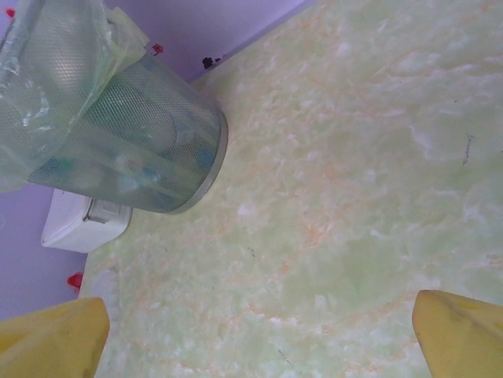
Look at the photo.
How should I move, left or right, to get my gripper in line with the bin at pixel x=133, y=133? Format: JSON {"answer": "left"}
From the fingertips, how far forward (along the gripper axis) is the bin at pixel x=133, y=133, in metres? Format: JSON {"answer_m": 0.295}
